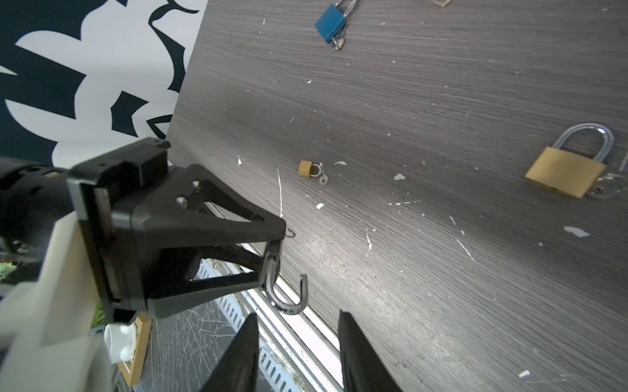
[INFO] the brass padlock seen at [559, 162] depth along approach from the jaw tips: 0.102 metres
[INFO] the brass padlock seen at [559, 162] L/R of the gripper: Right
